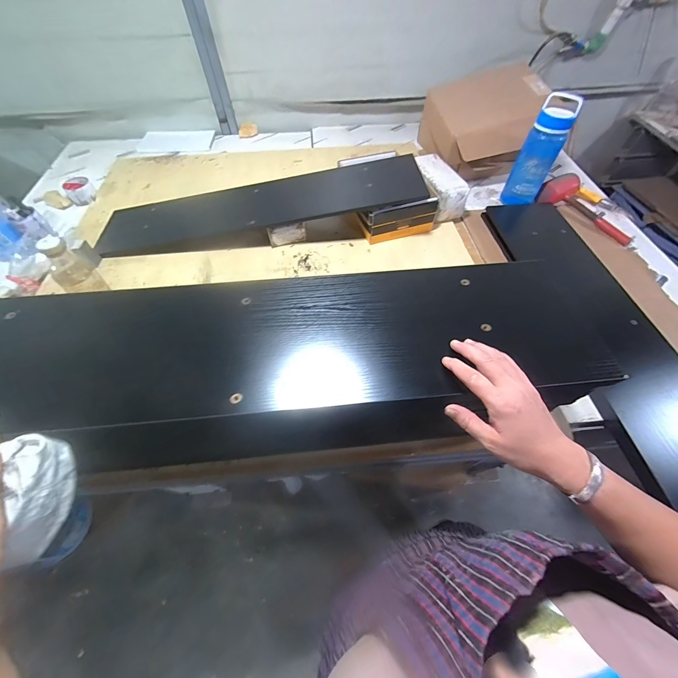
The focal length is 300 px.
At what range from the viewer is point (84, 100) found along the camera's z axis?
1235 millimetres

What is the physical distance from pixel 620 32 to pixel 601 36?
0.066 m

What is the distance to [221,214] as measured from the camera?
37.49 inches

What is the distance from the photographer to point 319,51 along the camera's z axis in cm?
118.5

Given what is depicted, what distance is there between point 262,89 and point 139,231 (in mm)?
871

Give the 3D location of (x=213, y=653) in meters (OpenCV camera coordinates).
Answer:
(-0.446, 1.118, 1.052)

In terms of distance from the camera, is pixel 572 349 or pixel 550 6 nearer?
pixel 572 349

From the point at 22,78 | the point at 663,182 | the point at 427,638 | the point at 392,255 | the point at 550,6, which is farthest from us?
the point at 663,182

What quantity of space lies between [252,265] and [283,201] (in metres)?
0.284

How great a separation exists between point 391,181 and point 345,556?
4.558ft

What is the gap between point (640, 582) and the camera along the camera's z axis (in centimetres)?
19.7

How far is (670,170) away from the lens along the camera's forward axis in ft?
4.930

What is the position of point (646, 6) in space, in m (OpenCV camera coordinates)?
(1.281, -1.388, 1.233)

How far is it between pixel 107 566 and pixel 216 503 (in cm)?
42.8

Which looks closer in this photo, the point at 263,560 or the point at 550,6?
the point at 263,560

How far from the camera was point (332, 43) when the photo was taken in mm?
1173

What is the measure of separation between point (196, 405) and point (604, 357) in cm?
59.7

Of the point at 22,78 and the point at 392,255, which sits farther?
the point at 22,78

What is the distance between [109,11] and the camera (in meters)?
1.035

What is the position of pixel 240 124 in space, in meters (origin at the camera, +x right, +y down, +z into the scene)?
(-0.439, -0.956, 1.322)

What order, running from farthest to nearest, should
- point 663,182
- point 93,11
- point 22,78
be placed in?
point 663,182, point 22,78, point 93,11

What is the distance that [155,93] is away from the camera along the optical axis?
4.042 feet

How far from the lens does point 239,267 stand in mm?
834
